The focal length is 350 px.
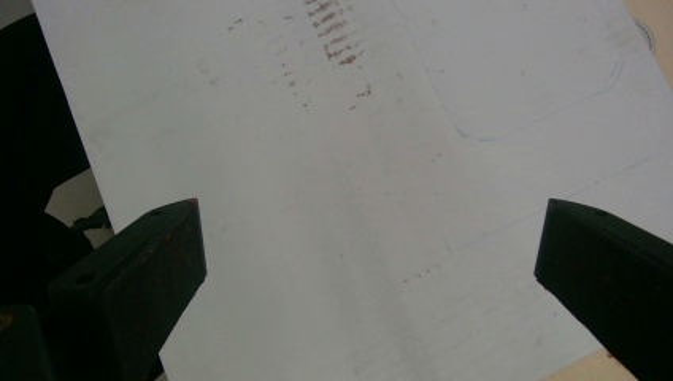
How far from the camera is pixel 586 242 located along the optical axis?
78mm

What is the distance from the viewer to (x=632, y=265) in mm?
67

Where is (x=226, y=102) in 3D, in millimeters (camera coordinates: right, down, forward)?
(-95, -76, 300)

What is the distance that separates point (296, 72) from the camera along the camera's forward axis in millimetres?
305

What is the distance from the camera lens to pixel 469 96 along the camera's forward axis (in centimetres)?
30.8

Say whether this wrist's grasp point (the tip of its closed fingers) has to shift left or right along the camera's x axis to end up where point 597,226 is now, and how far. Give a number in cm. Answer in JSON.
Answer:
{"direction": "right", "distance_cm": 4.9}

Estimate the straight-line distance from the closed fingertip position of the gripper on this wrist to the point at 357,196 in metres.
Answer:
0.182

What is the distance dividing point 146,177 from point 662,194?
1.473ft

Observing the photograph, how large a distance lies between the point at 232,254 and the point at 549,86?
0.318 meters

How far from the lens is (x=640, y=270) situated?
0.066m

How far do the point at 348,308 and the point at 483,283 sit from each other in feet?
0.377

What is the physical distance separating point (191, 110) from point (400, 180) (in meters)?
0.191

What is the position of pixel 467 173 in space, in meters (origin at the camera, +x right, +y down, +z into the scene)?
(0.114, -0.014, 0.299)

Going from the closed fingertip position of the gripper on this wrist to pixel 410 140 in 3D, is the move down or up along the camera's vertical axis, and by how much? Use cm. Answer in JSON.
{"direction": "up", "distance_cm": 5.0}

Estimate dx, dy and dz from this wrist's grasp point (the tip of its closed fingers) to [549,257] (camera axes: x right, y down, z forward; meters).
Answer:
(0.048, 0.012, -0.021)

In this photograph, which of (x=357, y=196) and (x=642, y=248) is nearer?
(x=642, y=248)

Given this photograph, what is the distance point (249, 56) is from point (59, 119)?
0.317 m

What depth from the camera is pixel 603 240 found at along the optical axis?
0.074m

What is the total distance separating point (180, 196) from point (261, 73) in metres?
0.126

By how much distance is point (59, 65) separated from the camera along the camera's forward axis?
30.0cm

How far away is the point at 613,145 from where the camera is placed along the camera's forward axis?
1.008ft

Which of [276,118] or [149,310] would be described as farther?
[276,118]

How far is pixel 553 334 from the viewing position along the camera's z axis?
284mm

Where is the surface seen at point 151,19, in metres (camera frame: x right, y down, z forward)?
(-0.165, -0.152, 0.307)

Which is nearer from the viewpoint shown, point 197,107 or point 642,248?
point 642,248
